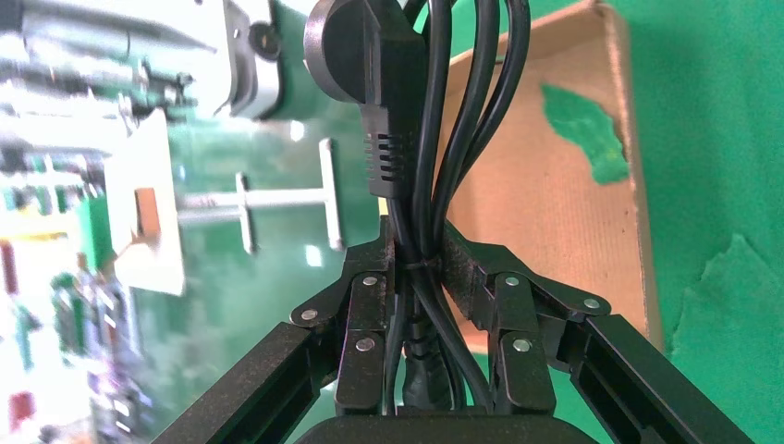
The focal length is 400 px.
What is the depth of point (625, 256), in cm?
27.6
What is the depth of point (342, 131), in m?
0.463
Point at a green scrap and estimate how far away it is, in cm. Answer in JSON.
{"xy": [581, 122], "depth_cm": 28.3}
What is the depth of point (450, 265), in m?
0.146
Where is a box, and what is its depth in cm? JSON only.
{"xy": [532, 205], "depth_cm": 31.5}
